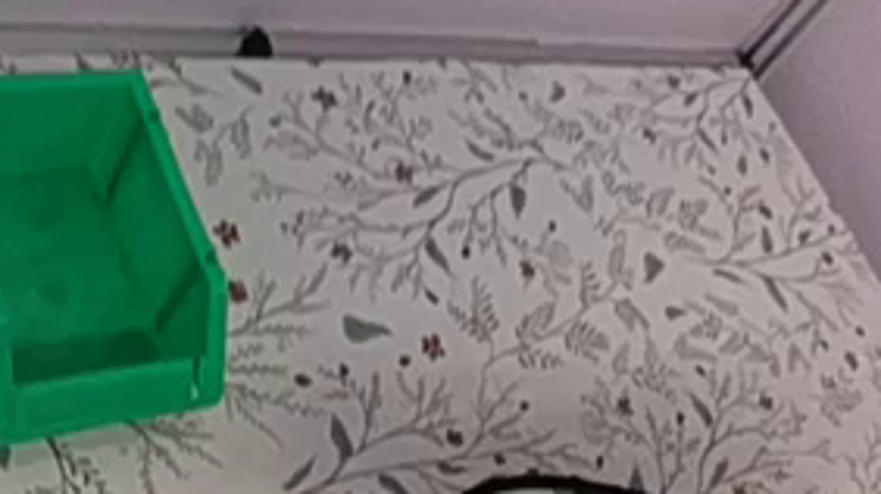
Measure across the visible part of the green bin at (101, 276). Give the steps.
Physical span ≈ 18.2 cm
Opposite edges: (58, 76), (121, 420)
Span in the image = √((121 - 58)² + (420 - 76)²) = 350 px
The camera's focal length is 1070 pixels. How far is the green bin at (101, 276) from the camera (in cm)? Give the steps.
Depth = focal length · physical span / span in the image = 1070 · 18.2 / 350 = 55.6 cm
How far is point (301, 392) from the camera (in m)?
0.58
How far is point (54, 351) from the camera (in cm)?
53.2
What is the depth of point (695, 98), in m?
0.92
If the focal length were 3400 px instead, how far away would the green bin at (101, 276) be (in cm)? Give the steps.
Depth = focal length · physical span / span in the image = 3400 · 18.2 / 350 = 176.8 cm
